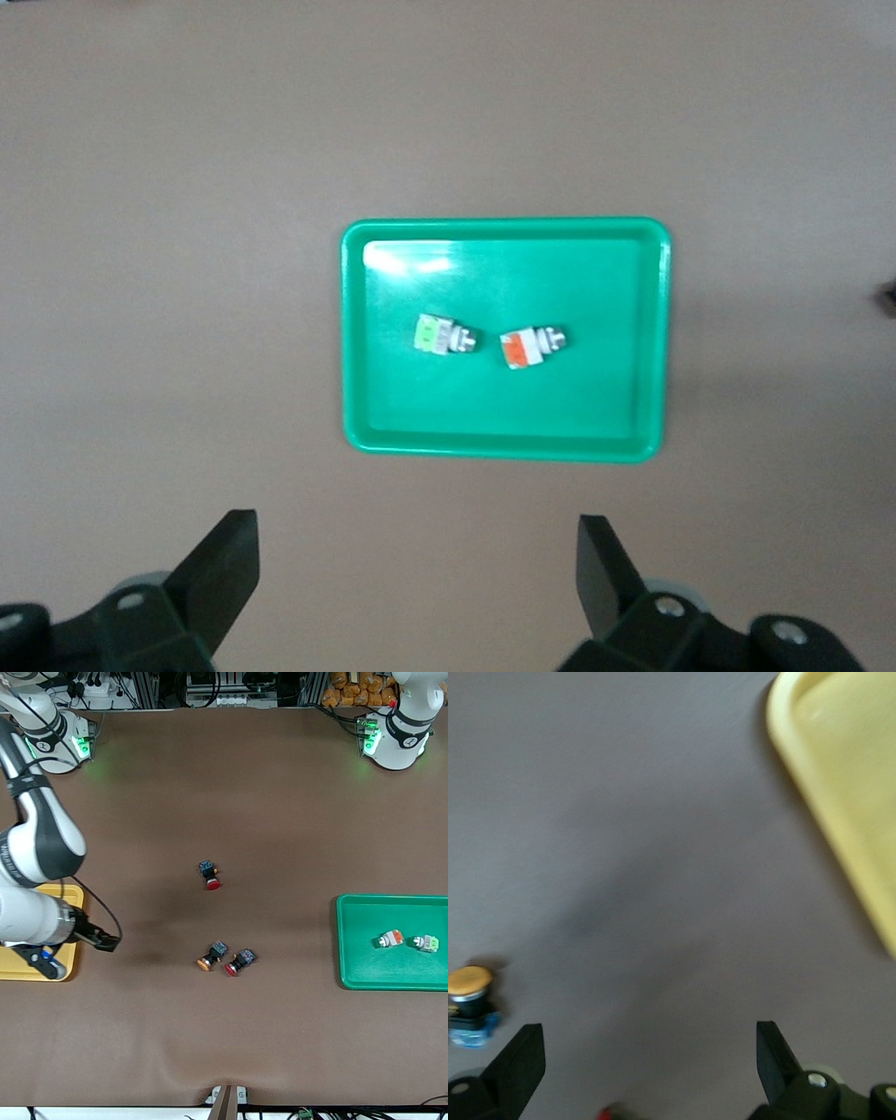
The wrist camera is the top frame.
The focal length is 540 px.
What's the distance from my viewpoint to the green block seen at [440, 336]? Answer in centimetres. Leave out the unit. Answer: 57.0
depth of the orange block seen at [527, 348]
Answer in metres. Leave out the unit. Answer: 0.560
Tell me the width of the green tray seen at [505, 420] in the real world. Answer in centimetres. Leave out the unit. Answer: 34.1
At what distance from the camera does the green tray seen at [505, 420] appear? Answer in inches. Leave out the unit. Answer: 23.7
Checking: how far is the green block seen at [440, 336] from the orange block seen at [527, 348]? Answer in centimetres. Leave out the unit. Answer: 9.1
